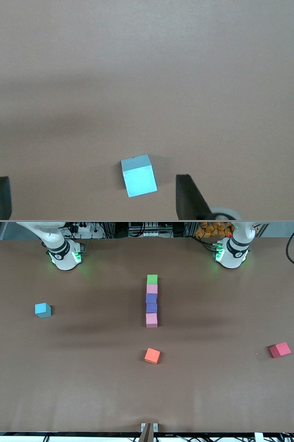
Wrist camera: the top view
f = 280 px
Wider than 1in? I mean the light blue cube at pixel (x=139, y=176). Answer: Yes.
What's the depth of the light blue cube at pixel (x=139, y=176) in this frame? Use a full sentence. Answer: Looking through the camera, the light blue cube at pixel (x=139, y=176) is about 57.9cm away.
